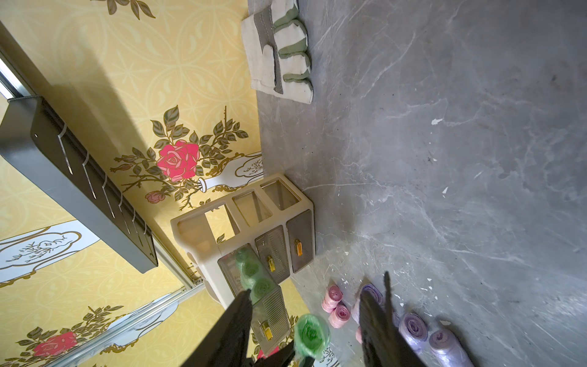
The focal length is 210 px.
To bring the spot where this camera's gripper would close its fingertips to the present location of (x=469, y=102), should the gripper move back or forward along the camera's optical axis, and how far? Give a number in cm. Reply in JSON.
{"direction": "forward", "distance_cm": 7.9}

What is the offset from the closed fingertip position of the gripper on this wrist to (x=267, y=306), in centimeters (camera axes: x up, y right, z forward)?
(-14.5, -5.6, 25.9)

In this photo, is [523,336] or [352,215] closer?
[523,336]

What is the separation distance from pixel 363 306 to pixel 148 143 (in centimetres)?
59.6

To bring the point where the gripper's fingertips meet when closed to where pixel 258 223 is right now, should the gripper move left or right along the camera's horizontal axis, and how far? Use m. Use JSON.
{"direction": "left", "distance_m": 0.087}

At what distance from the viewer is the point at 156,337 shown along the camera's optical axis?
0.87 metres

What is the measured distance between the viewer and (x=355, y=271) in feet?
1.42

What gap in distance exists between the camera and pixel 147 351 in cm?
84.6

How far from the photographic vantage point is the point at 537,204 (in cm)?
16.0

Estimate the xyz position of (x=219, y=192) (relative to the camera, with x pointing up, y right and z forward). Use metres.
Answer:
(-0.027, -0.283, 0.729)

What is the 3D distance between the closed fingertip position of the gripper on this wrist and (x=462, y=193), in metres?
0.20

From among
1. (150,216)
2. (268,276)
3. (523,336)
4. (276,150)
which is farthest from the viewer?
(150,216)

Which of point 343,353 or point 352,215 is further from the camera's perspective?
point 343,353

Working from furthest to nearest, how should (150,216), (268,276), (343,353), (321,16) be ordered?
(343,353), (150,216), (268,276), (321,16)

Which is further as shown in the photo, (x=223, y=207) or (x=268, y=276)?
(x=223, y=207)

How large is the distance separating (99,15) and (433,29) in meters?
0.50

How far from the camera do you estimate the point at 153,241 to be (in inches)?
23.70

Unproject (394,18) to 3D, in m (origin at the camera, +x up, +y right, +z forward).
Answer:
(0.150, 0.092, 0.199)

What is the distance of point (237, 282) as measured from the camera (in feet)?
1.42

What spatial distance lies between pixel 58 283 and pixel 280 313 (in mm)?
700

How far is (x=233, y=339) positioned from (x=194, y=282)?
106.5cm

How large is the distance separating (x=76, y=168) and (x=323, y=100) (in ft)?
1.43

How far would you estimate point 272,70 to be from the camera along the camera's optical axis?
15.71 inches

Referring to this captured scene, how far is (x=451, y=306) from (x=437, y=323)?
0.05 meters

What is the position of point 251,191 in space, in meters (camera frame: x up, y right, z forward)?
(-0.017, -0.123, 0.529)

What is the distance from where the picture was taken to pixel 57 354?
0.77 metres

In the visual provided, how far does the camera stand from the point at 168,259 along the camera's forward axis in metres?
0.76
